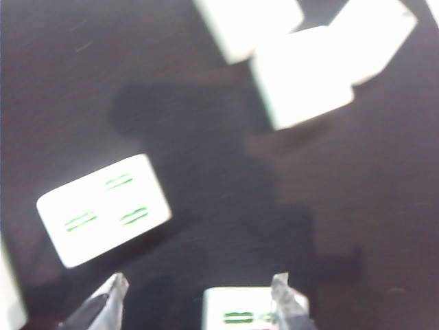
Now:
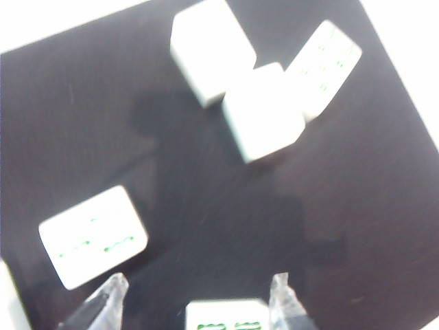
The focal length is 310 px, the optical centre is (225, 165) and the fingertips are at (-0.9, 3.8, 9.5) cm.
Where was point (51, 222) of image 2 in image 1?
[53, 193]
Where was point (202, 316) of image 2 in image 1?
[222, 302]
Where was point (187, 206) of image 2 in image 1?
[208, 178]
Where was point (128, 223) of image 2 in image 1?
[147, 194]
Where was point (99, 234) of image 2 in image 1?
[108, 206]
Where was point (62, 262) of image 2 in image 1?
[63, 240]
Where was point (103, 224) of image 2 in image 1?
[115, 195]
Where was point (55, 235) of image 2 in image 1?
[57, 208]
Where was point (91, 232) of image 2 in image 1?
[99, 204]
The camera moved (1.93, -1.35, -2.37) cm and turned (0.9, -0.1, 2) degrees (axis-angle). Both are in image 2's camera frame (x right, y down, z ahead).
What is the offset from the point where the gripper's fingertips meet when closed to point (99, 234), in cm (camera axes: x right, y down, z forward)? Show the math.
Match in image 1: (108, 206)
Lens distortion: small
With the camera's turn undone = (108, 206) rotated by (-0.9, 0.1, -2) degrees = (110, 215)
Disparity in y = 215 - 234 = -19 px
Pixels from centre = 215 - 165 = 50 px
Depth = (focal length · move down - pixels from centre · move ahead) / disparity = (310 · (-1.35) - 50 · (-2.37)) / (-19) = (-418.5 - (-118.5)) / (-19) = -300 / (-19) = 15.8 cm
Right of the camera = (x - centre x) · depth / focal length = (99 - 225) · 15.8 / 310 = -6.4 cm
Down from the camera = (y - centre y) · depth / focal length = (234 - 165) · 15.8 / 310 = 3.5 cm
Offset = (right, down, depth) - fingertips = (-6.4, 3.5, 15.8) - (-0.9, 3.8, 9.5) = (-5.5, -0.3, 6.3) cm
Would the fingertips close on that exact spot? no
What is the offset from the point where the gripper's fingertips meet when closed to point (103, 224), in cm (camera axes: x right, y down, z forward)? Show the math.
Match in image 1: (115, 195)
Lens distortion: small
With the camera's turn undone = (115, 195) rotated by (-0.9, 0.1, -2) degrees = (117, 204)
Disparity in y = 204 - 224 = -20 px
Pixels from centre = 204 - 165 = 39 px
Depth = (focal length · move down - pixels from centre · move ahead) / disparity = (310 · (-1.35) - 39 · (-2.37)) / (-20) = (-418.5 - (-92.43)) / (-20) = -326.07 / (-20) = 16.3 cm
Right of the camera = (x - centre x) · depth / focal length = (103 - 225) · 16.3 / 310 = -6.4 cm
Down from the camera = (y - centre y) · depth / focal length = (224 - 165) · 16.3 / 310 = 3.1 cm
Offset = (right, down, depth) - fingertips = (-6.4, 3.1, 16.3) - (-0.9, 3.8, 9.5) = (-5.5, -0.7, 6.8) cm
Would the fingertips close on that exact spot? no
